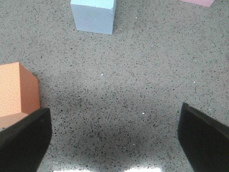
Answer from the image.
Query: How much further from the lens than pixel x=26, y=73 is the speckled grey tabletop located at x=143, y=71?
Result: Looks like 5.1 centimetres.
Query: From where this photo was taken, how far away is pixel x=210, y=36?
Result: The depth is 30.1 centimetres.
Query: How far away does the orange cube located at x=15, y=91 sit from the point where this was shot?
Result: Roughly 19.5 centimetres.
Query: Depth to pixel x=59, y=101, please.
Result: About 25.3 centimetres.
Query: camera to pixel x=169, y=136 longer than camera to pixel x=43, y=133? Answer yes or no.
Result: Yes.
